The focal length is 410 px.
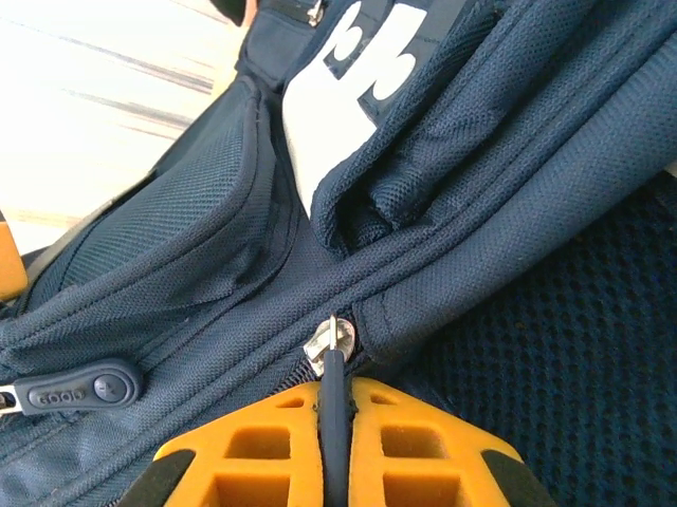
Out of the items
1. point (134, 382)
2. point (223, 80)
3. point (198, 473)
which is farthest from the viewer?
point (223, 80)

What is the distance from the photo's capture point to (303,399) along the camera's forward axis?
0.081m

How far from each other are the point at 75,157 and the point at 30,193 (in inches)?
3.85

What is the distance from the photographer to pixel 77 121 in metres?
0.644

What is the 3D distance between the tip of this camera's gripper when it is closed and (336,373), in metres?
0.023

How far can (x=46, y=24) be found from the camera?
1.868 feet

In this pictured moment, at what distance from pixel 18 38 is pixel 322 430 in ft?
2.429

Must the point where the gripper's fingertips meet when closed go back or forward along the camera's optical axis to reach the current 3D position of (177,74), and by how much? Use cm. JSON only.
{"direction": "forward", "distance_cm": 57.1}

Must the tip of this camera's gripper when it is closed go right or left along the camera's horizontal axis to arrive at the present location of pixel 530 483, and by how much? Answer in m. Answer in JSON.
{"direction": "right", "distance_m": 0.024}

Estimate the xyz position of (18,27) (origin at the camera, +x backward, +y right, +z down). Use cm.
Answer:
(-56.1, -44.0, -30.7)

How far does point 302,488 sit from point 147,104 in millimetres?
742

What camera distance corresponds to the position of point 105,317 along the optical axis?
4.29 inches

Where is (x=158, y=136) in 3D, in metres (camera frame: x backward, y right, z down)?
(-0.703, -0.312, -0.198)

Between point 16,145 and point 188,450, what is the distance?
76.6 cm

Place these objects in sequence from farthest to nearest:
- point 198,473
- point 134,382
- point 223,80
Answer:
point 223,80
point 134,382
point 198,473

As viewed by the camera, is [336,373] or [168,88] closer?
[336,373]

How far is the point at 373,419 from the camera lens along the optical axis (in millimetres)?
73

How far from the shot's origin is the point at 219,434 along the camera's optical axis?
68 millimetres

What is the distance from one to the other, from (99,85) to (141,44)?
0.089 metres

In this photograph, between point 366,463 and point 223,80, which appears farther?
point 223,80

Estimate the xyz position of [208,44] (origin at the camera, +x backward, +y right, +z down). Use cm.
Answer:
(-66.1, -21.2, -33.5)

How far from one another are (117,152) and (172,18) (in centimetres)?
23.3

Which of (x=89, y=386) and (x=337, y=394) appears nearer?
(x=337, y=394)

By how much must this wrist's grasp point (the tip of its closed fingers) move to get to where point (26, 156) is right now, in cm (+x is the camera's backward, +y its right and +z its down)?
(-55.0, -49.4, -18.7)

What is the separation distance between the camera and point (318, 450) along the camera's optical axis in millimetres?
63

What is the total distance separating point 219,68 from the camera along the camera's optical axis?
68.5 centimetres

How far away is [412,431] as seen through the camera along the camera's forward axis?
7.2 cm
